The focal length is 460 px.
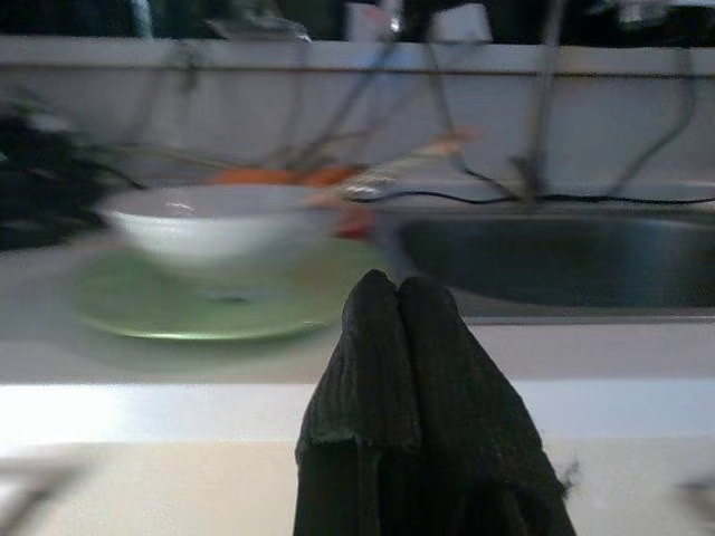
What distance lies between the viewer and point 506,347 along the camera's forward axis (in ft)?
0.865

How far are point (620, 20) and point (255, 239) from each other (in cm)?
67.1

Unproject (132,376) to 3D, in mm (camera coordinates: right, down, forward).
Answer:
(-116, 55, 228)

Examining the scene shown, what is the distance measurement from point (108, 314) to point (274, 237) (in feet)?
0.366

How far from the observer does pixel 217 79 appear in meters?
0.663

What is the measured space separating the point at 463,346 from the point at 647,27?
78.8 centimetres

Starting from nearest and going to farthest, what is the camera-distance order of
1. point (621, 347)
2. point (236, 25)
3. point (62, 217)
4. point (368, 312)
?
point (368, 312)
point (621, 347)
point (62, 217)
point (236, 25)

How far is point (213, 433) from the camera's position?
221 millimetres

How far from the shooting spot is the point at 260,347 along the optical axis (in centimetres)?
25.0

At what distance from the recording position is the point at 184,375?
0.750 feet

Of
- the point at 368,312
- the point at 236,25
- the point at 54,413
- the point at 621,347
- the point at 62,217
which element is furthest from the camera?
the point at 236,25

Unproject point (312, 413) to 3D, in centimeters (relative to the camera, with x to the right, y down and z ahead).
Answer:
(-0.7, 2.1, 6.6)

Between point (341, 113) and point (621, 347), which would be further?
point (341, 113)

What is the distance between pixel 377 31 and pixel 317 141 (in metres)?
0.185

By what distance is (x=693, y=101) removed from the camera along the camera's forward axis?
0.711 meters

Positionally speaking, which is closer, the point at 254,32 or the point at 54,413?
the point at 54,413

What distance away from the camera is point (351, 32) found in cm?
68.0

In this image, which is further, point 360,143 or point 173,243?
point 360,143

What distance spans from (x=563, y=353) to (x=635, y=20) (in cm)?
62.0

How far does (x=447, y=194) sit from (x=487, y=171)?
0.261 ft

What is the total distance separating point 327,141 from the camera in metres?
0.687

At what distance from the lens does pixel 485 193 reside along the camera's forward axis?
2.362ft

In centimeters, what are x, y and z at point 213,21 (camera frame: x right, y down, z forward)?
(-19.6, -32.9, 59.5)
